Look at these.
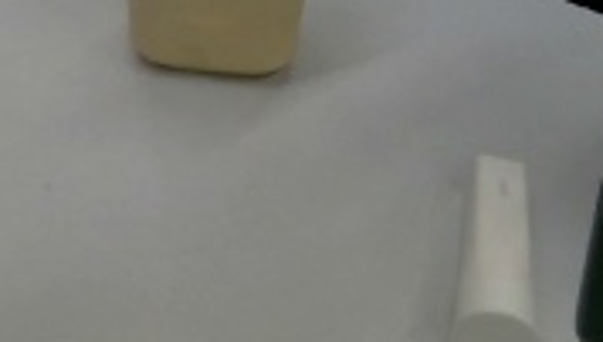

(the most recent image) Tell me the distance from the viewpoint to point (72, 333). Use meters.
0.234 m
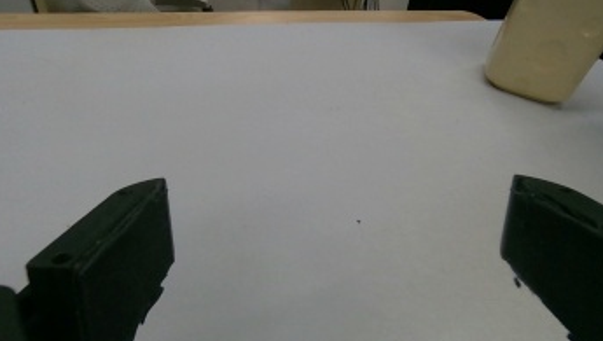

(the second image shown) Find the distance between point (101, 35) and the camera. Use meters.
0.347 m
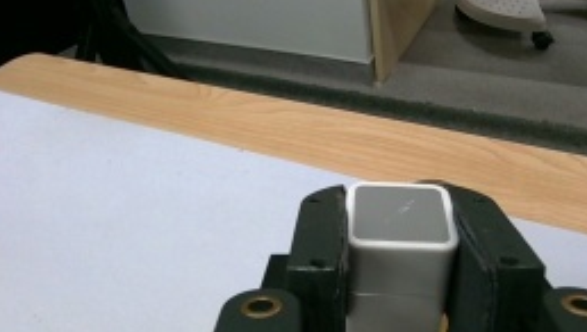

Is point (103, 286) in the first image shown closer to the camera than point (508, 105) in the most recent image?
Yes
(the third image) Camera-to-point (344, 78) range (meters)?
1.615 m
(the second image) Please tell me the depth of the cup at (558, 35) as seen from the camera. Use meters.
0.332 m
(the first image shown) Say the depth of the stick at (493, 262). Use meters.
0.256 m
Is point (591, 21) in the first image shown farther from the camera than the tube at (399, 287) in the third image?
Yes
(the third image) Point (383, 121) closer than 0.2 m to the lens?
No
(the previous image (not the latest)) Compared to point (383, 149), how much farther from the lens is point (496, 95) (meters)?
0.097 m
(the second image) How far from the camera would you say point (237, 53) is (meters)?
0.362 m
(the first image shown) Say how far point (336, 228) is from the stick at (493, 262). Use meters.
0.061 m
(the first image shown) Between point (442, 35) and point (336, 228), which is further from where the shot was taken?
Point (442, 35)
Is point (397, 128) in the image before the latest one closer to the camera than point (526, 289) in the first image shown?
No
